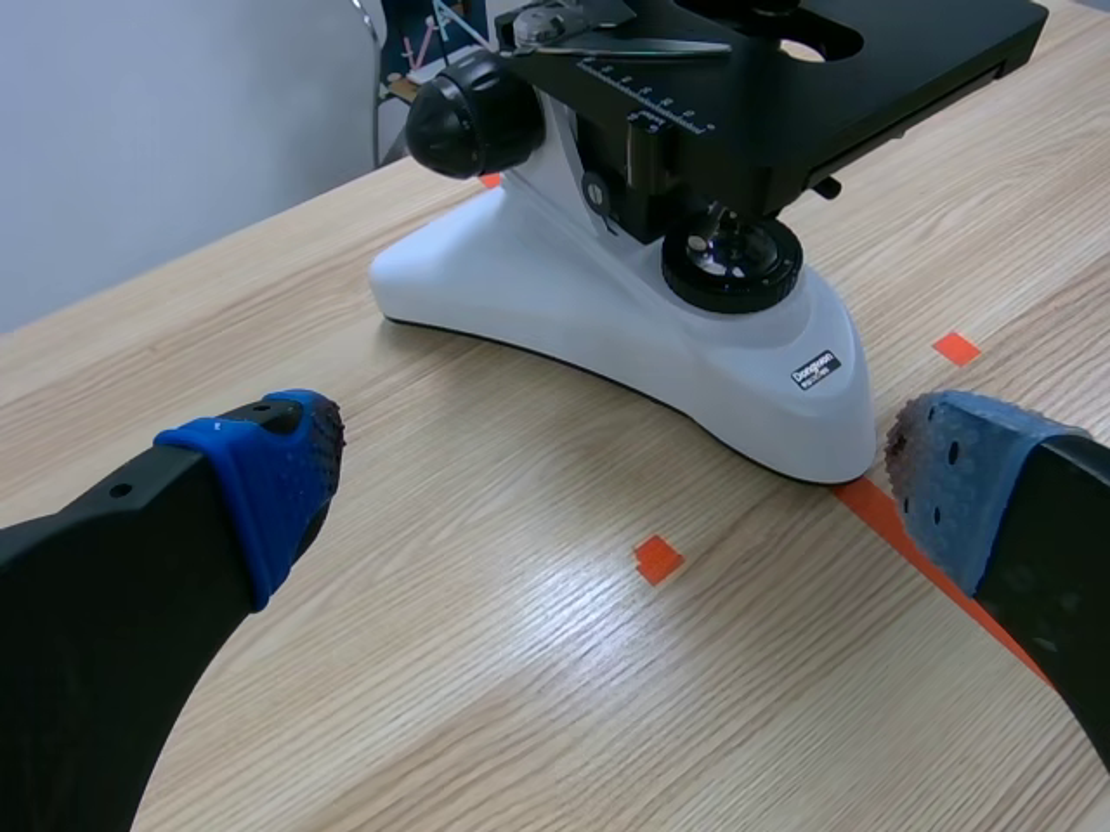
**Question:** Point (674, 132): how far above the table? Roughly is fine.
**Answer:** 182 millimetres

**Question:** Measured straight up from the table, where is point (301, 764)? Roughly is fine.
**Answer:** 0 millimetres

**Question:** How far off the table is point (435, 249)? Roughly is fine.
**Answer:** 56 millimetres

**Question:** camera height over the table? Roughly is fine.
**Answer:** 294 millimetres

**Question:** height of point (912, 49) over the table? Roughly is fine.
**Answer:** 186 millimetres

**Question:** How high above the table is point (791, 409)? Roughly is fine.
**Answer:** 51 millimetres

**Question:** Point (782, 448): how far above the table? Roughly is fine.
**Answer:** 30 millimetres

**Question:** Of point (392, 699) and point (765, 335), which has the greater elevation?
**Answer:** Point (765, 335)

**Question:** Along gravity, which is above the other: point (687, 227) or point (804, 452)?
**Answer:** Point (687, 227)

